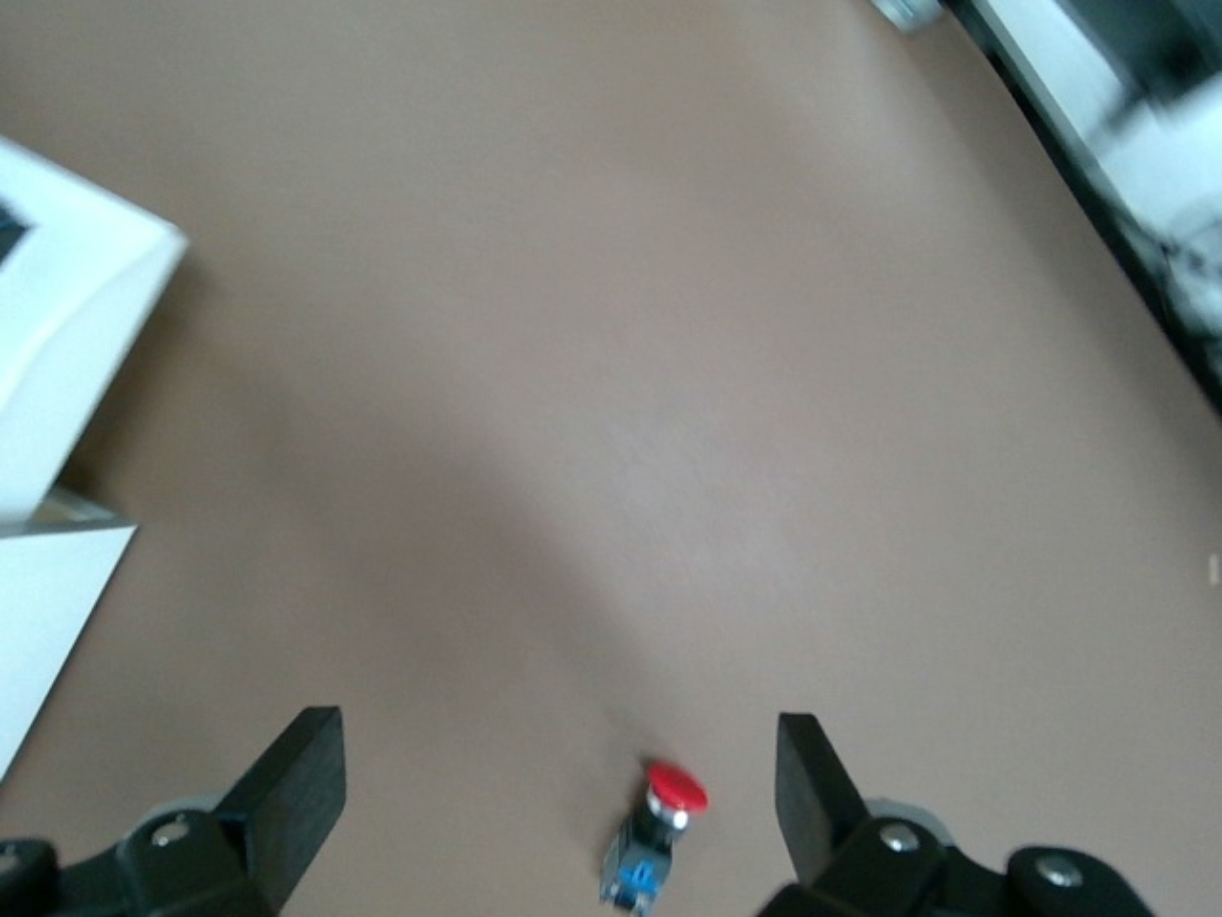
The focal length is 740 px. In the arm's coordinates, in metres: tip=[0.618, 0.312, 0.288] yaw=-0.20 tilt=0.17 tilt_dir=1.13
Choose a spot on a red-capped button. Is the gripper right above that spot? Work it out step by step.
Red-capped button: at (673, 784)
Going straight down, the gripper lands at: (576, 581)
Offset right in the picture ≈ 0.054 m
Offset up in the picture ≈ -0.115 m
Picture right, in the arm's axes = (cos(yaw), sin(yaw)) = (cos(-0.20), sin(-0.20)) = (0.980, -0.199)
Picture up, in the arm's axes = (-sin(yaw), cos(yaw)) = (0.199, 0.980)
Move = offset right × picture right + offset up × picture up = 0.054 × (0.980, -0.199) + (-0.115) × (0.199, 0.980) = (0.030, -0.123) m
Goal = tip + move = (0.618, 0.312) + (0.030, -0.123) = (0.648, 0.189) m
Length of the move = √(0.030² + (-0.123)²) = 0.127 m
Lined up (within 0.02 m)? 0.127 ≥ 0.02, so no
